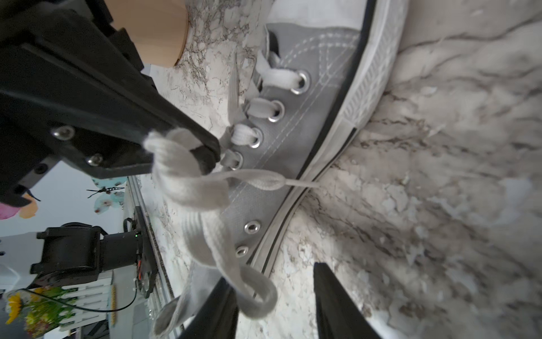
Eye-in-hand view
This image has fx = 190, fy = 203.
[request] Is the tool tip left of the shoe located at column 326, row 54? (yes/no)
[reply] yes
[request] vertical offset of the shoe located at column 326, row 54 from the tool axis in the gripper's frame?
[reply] 3.6 in up.
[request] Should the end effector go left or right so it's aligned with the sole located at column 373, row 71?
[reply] Right.
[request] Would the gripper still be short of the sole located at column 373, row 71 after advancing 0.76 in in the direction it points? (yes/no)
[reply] yes
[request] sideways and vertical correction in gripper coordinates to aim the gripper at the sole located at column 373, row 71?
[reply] 1.7 in right / 3.4 in up.
